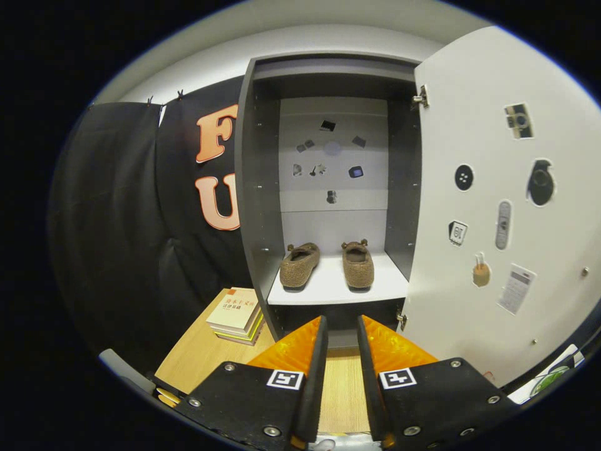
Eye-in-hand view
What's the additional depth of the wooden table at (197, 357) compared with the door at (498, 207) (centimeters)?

About 36.4 cm

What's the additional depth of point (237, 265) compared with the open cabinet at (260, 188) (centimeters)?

About 67.1 cm

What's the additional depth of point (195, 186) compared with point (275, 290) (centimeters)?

About 56.1 cm

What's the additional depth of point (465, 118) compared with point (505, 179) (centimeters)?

About 4.4 cm

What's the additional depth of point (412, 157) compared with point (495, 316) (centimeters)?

About 26.5 cm

